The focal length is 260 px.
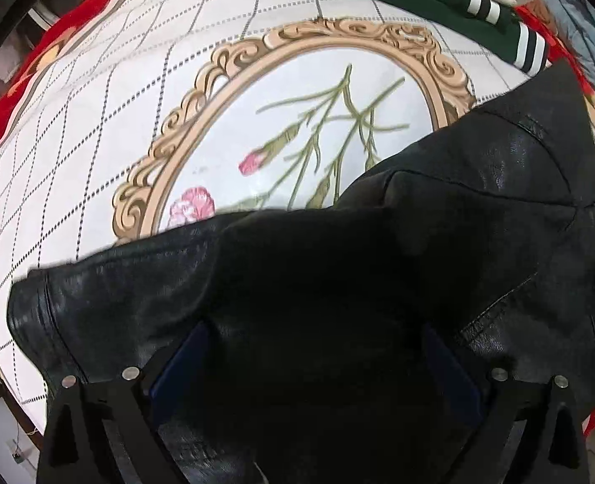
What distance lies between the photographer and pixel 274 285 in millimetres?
95

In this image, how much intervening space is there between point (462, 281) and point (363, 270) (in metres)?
0.045

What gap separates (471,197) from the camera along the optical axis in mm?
92

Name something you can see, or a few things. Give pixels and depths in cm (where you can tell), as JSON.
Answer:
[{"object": "black leather jacket", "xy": [456, 228], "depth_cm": 9.2}, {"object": "white bedspread", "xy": [101, 136]}]

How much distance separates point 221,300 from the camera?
96 mm

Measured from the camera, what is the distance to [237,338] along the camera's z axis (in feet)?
0.310

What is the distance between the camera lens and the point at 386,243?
0.311 feet

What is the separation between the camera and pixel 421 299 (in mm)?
95

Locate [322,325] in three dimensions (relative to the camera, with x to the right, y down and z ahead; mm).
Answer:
(9, 31, 93)

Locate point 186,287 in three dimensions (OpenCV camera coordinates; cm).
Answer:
(-4.5, 1.8, 9.6)

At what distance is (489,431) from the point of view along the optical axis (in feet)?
0.116

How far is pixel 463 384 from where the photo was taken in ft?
0.191

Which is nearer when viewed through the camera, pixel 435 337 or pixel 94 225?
pixel 435 337

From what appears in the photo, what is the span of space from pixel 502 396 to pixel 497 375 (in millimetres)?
10

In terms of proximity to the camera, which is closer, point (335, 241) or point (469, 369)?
point (469, 369)

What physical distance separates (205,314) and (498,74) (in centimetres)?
24.9

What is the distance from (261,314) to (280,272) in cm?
1.8

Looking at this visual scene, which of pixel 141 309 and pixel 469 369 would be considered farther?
pixel 141 309
